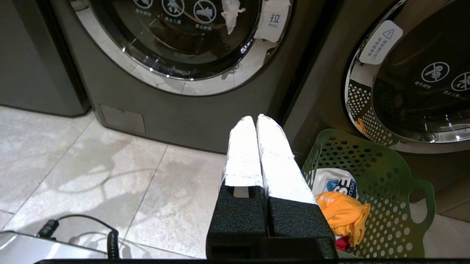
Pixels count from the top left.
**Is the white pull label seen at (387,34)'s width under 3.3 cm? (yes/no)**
No

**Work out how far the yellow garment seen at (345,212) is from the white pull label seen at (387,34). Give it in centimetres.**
51.5 cm

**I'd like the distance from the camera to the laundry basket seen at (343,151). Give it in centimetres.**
79.3 cm

